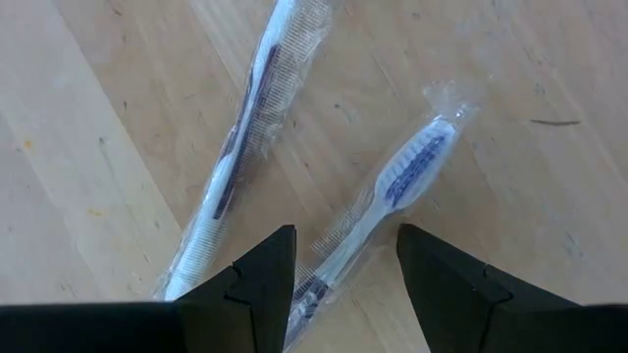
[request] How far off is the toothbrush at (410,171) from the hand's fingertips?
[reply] The gap is 0.031 m.
